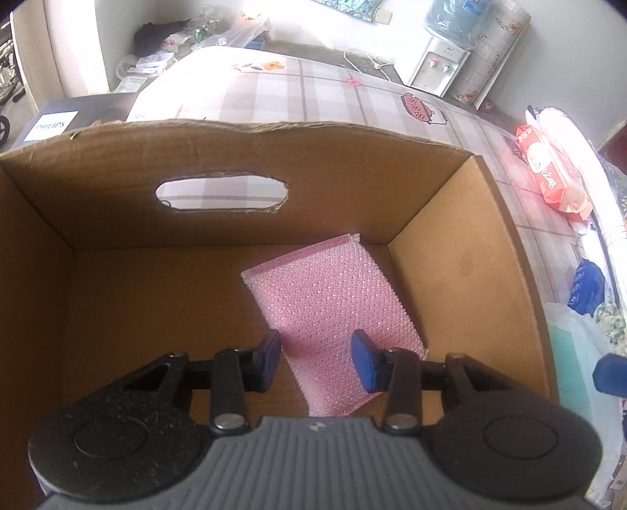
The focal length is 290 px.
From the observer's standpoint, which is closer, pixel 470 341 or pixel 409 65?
pixel 470 341

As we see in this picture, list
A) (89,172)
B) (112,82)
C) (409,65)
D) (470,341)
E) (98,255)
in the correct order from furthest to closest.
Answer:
1. (409,65)
2. (112,82)
3. (98,255)
4. (470,341)
5. (89,172)

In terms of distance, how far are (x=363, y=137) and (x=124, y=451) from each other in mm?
152

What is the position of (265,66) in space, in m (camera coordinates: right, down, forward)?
(-0.076, -0.299, 0.353)

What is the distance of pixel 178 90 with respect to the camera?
0.308m

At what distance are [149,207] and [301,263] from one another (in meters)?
0.103

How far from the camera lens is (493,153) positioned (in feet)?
1.271

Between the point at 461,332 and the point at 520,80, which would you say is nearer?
the point at 461,332

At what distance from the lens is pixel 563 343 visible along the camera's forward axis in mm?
153

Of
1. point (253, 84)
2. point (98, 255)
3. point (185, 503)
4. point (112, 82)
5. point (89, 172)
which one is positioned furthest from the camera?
point (112, 82)

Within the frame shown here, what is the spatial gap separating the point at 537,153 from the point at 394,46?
1442mm

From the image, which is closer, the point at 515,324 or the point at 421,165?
the point at 515,324

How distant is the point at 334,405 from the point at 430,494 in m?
0.122

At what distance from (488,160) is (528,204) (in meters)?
0.093

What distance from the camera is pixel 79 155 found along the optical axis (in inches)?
4.14

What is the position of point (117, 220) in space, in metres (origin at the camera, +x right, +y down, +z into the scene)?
(-0.130, -0.031, 0.157)

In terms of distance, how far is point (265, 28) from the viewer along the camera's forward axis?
3.721 ft

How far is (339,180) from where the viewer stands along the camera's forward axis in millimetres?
160

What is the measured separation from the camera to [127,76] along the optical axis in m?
0.910

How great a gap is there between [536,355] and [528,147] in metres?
0.470

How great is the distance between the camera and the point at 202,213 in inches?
6.67

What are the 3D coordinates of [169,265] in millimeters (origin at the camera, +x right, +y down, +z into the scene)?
(-106, -2, 190)

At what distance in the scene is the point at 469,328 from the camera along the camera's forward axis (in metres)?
0.156
